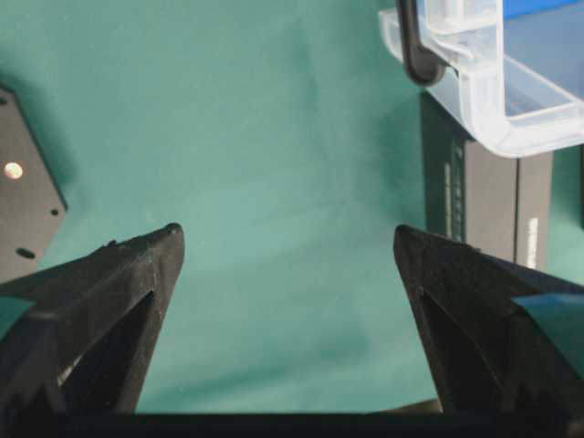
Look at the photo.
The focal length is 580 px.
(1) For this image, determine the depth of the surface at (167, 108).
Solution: ~38.4 centimetres
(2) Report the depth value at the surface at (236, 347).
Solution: ~49.0 centimetres
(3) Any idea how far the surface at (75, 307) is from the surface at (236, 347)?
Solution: ~40.2 centimetres
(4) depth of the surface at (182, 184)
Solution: ~41.1 centimetres
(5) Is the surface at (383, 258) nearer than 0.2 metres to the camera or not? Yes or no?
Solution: No
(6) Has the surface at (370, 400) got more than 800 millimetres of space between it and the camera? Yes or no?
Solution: No
